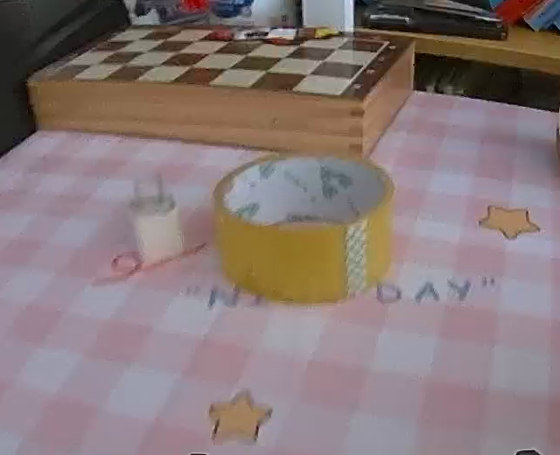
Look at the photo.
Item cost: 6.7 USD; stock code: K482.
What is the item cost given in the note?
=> 6.7 USD
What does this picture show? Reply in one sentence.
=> A roll of yellow tape, a small white plug-like adapter and a wooden chessboard box sit on a pink and white checked tablecloth.
So how far away from us is the wooden chessboard box at (224, 80) in this picture (centimeters)?
=> 44.7
For this image, determine the depth of the pink checked worktop at (31, 333). I need it in centimeters.
=> 31.0
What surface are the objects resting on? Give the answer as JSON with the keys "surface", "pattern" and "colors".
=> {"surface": "covered table", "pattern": "checked", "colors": ["pink", "white"]}
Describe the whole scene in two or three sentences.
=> A table is covered with a pink and white checked cloth decorated with orange stars and printed lettering. A roll of yellow tape stands near the middle, with a small white plug-like adapter to its left and a wooden chessboard box behind them. Further back, there is a wooden shelf holding assorted items.
closest to cam between the yellow tape roll at (304, 228) and the spot at pixel (145, 435)?
=> spot at pixel (145, 435)
